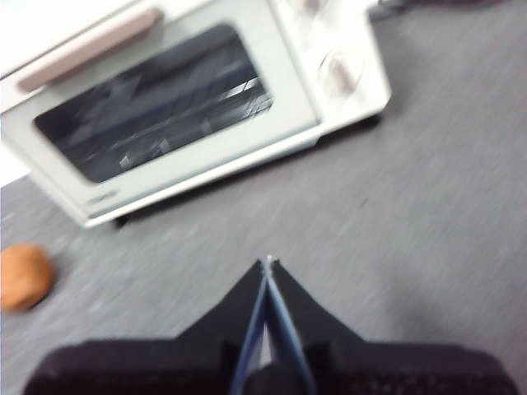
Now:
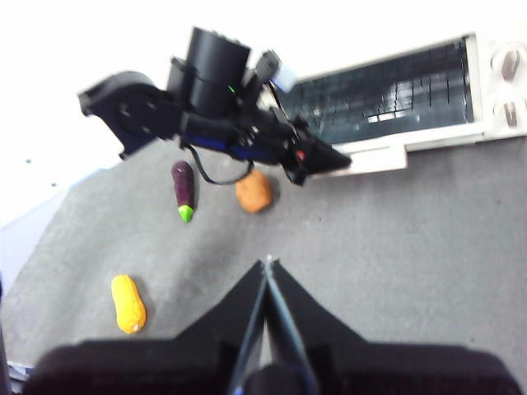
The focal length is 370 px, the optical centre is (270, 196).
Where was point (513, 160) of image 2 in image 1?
[371, 148]
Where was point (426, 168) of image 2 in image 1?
[265, 188]
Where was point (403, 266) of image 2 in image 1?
hidden
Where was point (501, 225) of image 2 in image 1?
[374, 230]
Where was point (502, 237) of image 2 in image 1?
[379, 247]
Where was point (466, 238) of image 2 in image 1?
[327, 264]
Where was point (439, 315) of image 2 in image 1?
out of view
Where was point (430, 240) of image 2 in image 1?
hidden
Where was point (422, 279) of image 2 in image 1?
hidden
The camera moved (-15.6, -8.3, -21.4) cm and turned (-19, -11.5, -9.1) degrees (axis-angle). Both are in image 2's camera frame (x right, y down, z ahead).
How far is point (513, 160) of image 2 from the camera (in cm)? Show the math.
In image 1: (371, 148)
Lens distortion: small
With the camera's turn undone = (371, 148) rotated by (19, 11.5, 9.1) degrees = (492, 29)
Shift in y = 29 − 160 = -131 px
Pixels from centre = 29 − 196 = -167 px
Depth = (focal length × move down − pixels from centre × move ahead) / shift = (370 × (-8.3) − (-167) × (-21.4)) / (-131) = (-3071 − 3573.8) / (-131) = -6644.8 / (-131) = 50.7 cm
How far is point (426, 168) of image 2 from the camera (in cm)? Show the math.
In image 1: (265, 188)
Lens distortion: small
With the camera's turn undone = (265, 188) rotated by (19, 11.5, 9.1) degrees = (355, 64)
Shift in y = 64 − 168 = -104 px
Pixels from centre = 64 − 196 = -132 px
Depth = (focal length × move down − pixels from centre × move ahead) / shift = (370 × (-8.3) − (-132) × (-21.4)) / (-104) = (-3071 − 2824.8) / (-104) = -5895.8 / (-104) = 56.7 cm
